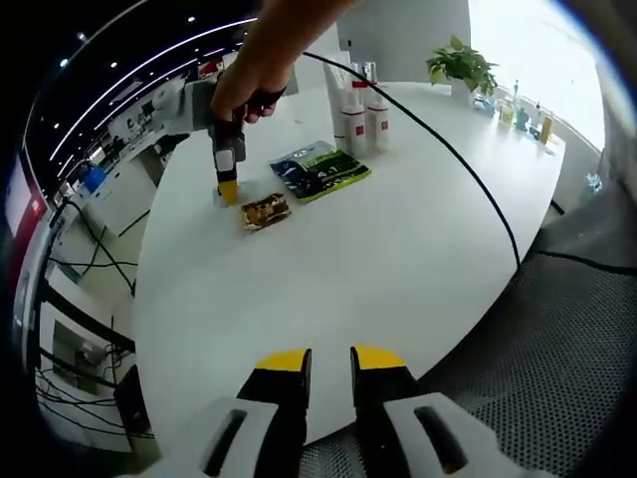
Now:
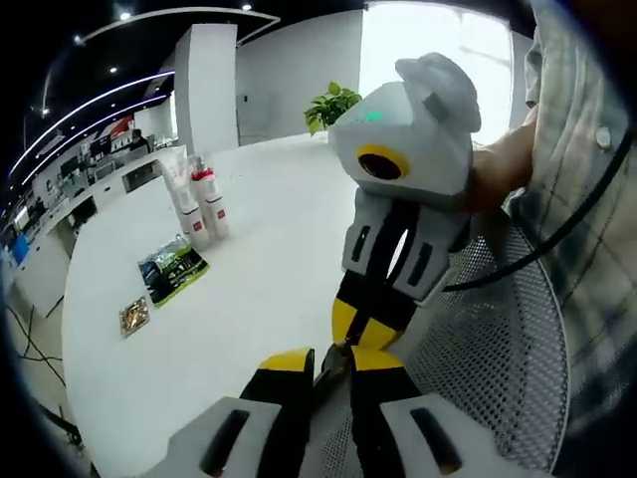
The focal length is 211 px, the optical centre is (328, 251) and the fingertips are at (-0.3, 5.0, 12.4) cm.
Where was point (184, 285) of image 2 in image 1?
[340, 185]
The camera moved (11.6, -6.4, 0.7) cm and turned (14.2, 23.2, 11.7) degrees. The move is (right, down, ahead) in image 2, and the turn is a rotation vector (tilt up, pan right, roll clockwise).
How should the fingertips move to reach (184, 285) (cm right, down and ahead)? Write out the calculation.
Match in image 1: (340, 185)
Lens distortion: too large to triangulate
Estimated depth ≈ 26.8 cm
Right of the camera ≈ -22.3 cm
Down from the camera ≈ 5.3 cm
Offset = (right, down, depth) - fingertips = (-22.3, 5.3, 26.8) - (-0.3, 5.0, 12.4) = (-22.0, 0.3, 14.4) cm
Between the fingers? no
